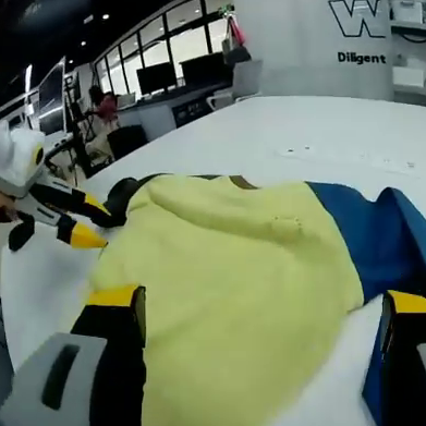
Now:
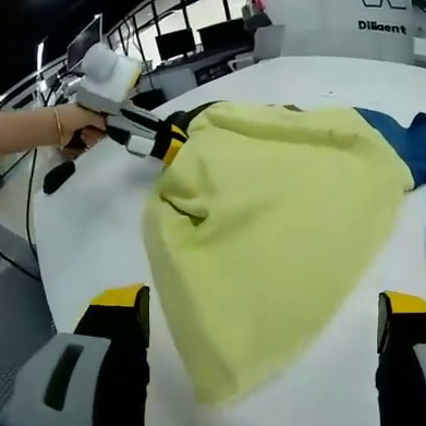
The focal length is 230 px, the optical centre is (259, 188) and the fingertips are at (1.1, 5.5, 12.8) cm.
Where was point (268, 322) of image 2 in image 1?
out of view
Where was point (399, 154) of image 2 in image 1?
[351, 254]
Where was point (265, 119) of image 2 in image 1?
[204, 202]
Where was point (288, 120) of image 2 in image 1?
[227, 205]
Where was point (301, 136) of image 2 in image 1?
[239, 228]
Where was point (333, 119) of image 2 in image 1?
[279, 203]
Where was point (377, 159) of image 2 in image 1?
[322, 264]
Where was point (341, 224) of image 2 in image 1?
[261, 358]
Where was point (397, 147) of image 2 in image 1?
[350, 243]
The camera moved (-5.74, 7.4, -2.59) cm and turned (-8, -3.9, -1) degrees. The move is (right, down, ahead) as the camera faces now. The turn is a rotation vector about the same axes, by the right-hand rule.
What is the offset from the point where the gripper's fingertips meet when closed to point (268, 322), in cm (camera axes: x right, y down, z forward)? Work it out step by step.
Match in image 1: out of view, so can't triangulate
Depth by eye ≈ 12.8 cm
Right of the camera ≈ 0.5 cm
Down from the camera ≈ 8.5 cm
From the fingertips = (right, down, depth) - fingertips = (0.5, 8.5, 12.8) - (1.1, 5.5, 12.8) = (-0.6, 3.0, 0.0) cm
Between the fingers? no
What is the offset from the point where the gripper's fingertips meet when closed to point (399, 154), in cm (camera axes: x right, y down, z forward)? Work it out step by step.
Match in image 1: (351, 254)
Lens distortion: too large to triangulate
Depth by eye ≈ 22.3 cm
Right of the camera ≈ 15.7 cm
Down from the camera ≈ -3.8 cm
From the fingertips = (right, down, depth) - fingertips = (15.7, -3.8, 22.3) - (1.1, 5.5, 12.8) = (14.6, -9.3, 9.5) cm
Between the fingers? no
